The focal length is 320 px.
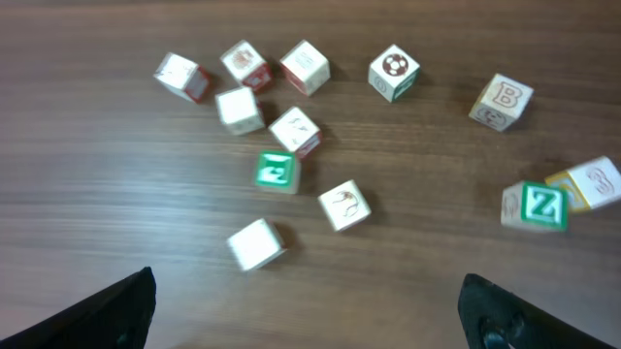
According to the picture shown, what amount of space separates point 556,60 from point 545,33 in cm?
3.0

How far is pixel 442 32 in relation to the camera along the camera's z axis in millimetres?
305

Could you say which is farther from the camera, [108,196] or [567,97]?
[108,196]

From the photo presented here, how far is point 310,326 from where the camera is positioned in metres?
0.25

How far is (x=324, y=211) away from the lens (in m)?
0.28

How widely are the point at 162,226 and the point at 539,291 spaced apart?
321 millimetres

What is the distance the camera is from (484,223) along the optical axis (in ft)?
0.84

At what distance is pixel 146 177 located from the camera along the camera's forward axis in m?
0.31

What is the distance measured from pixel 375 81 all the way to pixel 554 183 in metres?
0.16

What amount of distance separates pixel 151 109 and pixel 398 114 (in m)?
0.25

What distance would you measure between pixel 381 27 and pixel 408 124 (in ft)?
0.35

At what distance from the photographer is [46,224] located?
12.12 inches

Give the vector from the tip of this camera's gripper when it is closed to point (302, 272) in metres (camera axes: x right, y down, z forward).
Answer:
(-0.004, 0.049, 0.171)

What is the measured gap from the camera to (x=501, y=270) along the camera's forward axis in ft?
0.81

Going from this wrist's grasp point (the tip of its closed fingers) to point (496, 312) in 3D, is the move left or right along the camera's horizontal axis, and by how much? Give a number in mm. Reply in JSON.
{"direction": "right", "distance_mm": 47}

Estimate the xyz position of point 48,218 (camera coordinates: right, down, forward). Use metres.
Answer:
(-0.257, 0.045, 0.309)

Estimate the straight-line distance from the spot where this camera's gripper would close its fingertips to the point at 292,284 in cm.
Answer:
18.0

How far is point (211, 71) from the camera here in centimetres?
32.8

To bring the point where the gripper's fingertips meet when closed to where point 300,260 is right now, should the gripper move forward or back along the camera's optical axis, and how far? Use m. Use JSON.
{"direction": "forward", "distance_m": 0.174}

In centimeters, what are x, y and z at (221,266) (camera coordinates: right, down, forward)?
(-7.5, 8.1, 27.5)

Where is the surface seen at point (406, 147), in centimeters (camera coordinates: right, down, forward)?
(8.8, -2.3, 28.2)

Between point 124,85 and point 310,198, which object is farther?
point 124,85

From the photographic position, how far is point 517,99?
0.25m

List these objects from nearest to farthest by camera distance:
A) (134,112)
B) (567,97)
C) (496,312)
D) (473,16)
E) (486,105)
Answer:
1. (496,312)
2. (486,105)
3. (567,97)
4. (473,16)
5. (134,112)

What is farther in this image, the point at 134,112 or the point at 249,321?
the point at 134,112

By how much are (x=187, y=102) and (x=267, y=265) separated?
184mm

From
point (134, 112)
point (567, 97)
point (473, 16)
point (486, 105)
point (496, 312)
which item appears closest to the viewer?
point (496, 312)
